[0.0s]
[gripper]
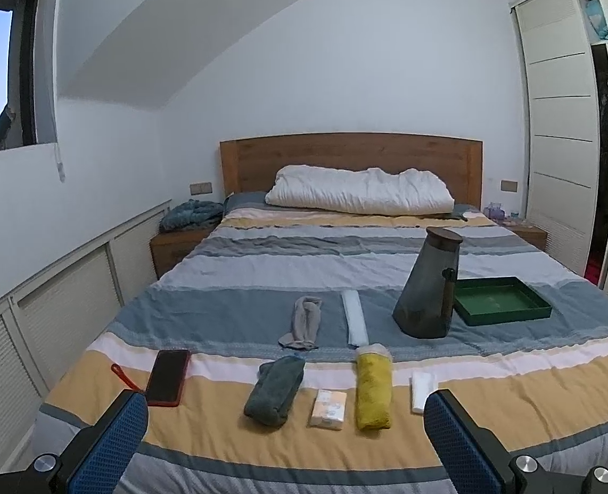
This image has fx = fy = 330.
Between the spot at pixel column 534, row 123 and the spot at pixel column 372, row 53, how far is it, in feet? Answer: 4.3 ft.
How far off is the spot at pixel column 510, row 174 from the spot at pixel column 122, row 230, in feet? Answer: 8.7 ft.
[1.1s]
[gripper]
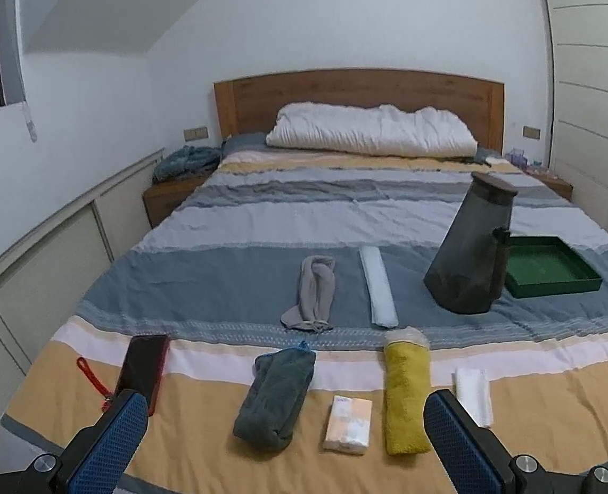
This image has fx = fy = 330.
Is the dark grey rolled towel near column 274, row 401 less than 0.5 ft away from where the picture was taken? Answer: No.
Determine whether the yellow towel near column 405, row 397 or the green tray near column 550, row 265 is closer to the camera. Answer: The yellow towel.
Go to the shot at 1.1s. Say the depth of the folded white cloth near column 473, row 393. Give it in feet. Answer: 1.2 ft.
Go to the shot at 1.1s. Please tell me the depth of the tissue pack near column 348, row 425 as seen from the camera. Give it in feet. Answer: 1.1 ft.
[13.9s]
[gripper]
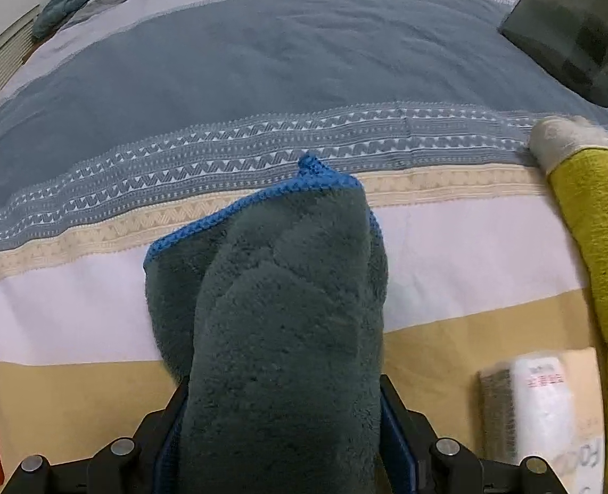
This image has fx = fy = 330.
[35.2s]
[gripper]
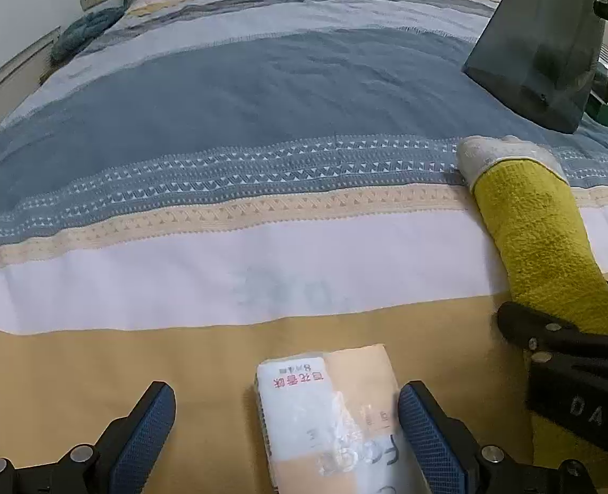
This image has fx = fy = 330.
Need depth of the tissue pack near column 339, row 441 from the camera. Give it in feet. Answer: 0.3 ft.
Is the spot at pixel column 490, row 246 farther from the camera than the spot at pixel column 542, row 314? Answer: Yes.
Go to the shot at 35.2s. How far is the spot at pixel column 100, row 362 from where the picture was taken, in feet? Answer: 0.4 ft.
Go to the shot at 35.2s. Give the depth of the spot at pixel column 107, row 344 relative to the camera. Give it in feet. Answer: 0.4 ft.
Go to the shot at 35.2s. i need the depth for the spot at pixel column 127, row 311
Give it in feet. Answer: 0.5 ft.
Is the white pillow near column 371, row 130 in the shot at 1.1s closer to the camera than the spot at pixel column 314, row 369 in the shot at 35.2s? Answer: No.
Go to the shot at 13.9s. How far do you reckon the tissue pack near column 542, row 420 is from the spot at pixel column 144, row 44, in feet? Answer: 1.3 ft.
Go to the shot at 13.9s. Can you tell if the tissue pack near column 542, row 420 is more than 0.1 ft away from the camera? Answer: Yes.
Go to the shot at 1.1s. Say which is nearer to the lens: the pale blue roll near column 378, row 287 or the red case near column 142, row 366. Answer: The red case.
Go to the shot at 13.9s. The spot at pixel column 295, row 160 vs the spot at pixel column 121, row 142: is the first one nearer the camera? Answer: Yes.
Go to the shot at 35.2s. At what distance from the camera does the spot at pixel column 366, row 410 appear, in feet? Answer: 0.3 ft.
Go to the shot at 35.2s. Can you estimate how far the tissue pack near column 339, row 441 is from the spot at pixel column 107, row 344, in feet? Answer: 0.4 ft.
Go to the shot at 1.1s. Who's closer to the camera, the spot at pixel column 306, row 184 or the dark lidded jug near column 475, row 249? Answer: The dark lidded jug near column 475, row 249.
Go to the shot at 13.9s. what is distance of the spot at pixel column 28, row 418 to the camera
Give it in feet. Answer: 0.3 ft.
